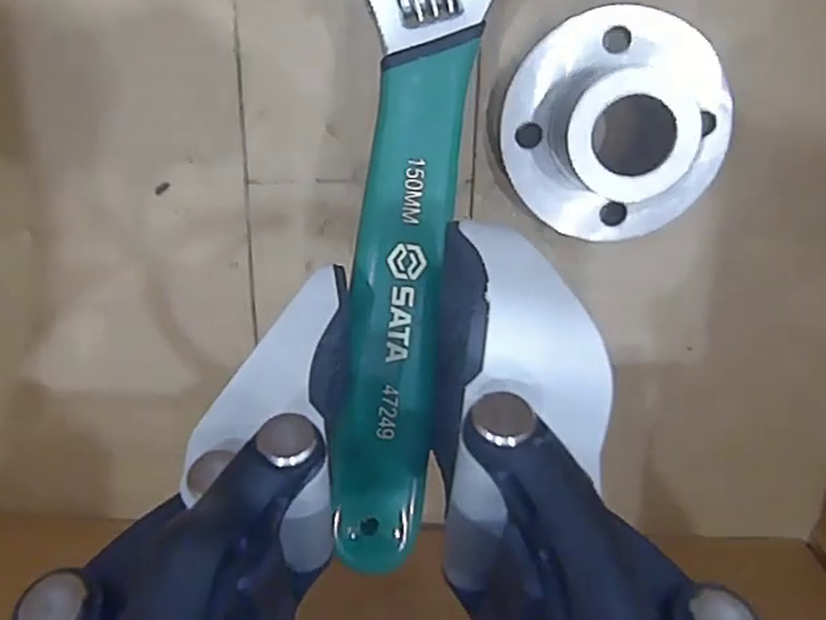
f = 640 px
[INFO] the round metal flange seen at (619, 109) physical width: 5.5 cm
